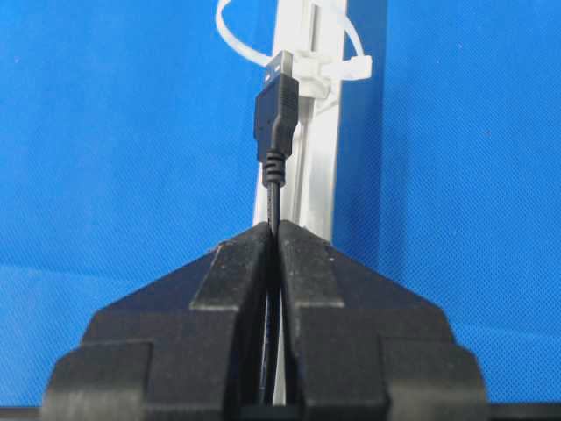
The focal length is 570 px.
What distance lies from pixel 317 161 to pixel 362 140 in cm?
4.2

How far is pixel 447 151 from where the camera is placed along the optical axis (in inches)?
9.96

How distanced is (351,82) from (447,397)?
0.698ft

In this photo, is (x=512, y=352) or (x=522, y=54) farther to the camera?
(x=522, y=54)

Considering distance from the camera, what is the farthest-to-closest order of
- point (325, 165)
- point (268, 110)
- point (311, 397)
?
point (325, 165) → point (268, 110) → point (311, 397)

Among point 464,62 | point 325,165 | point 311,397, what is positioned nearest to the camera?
point 311,397

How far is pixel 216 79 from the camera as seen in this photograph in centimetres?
26.2

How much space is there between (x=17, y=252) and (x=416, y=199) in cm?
16.7

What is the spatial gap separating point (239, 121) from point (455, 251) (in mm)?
109

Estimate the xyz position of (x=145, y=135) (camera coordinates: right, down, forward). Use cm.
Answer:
(-5.7, -3.7, 25.0)

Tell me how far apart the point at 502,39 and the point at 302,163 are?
12.8 cm

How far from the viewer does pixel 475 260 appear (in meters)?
0.236

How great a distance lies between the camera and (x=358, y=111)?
10.14 inches

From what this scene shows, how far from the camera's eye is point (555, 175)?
0.824 ft

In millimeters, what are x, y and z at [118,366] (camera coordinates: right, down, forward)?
(-19, 18, 69)

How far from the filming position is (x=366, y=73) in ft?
0.715

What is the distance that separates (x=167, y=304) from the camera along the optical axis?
85 mm

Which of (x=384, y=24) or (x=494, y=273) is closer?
(x=494, y=273)

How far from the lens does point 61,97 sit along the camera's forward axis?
255 millimetres

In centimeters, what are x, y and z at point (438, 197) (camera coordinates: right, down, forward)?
(7.0, -0.9, 24.5)

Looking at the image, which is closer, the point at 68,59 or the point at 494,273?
the point at 494,273

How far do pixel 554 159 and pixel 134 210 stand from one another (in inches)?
7.29

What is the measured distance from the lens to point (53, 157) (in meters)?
0.245
